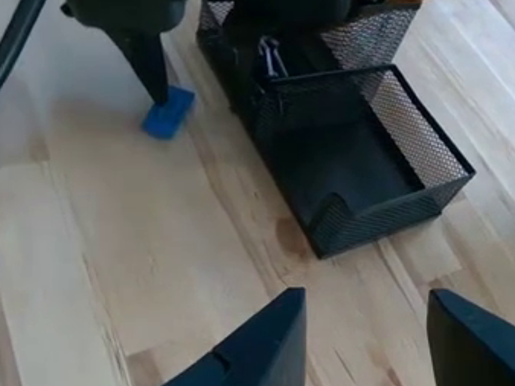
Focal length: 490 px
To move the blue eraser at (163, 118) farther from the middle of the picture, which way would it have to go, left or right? Left
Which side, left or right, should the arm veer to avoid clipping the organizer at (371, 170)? Left
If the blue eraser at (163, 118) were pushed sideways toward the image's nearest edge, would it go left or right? Left
